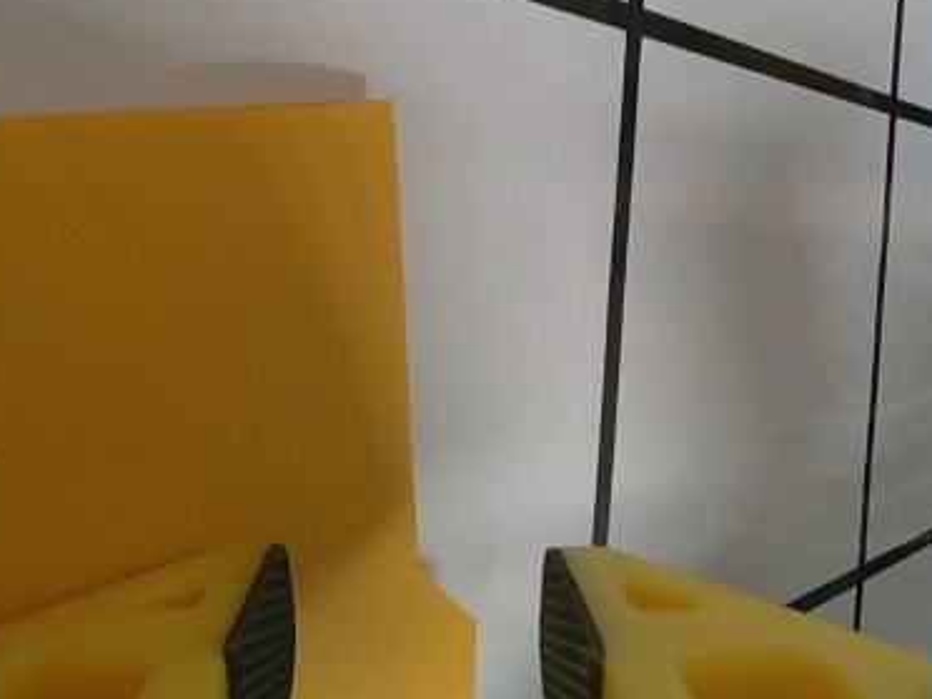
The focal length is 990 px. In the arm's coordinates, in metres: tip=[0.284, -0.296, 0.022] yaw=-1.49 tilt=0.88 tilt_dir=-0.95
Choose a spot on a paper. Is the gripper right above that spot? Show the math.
Paper: pixel (6, 346)
Where the gripper would land: (335, 557)
Gap right in the picture ~ -0.034 m
Gap up in the picture ~ 0.026 m
Picture right, in the arm's axes = (cos(yaw), sin(yaw)) = (cos(-1.49), sin(-1.49)) = (0.081, -0.997)
Picture up, in the arm's axes = (-sin(yaw), cos(yaw)) = (0.997, 0.081)
Move = gap right * picture right + gap up * picture up = -0.034 * (0.081, -0.997) + 0.026 * (0.997, 0.081) = (0.023, 0.036) m
Target = tip + move = (0.284, -0.296) + (0.023, 0.036) = (0.307, -0.260) m
Length of the move = sqrt(0.023**2 + 0.036**2) = 0.043 m
Lined up (within 0.02 m)? 0.043 >= 0.02, so no
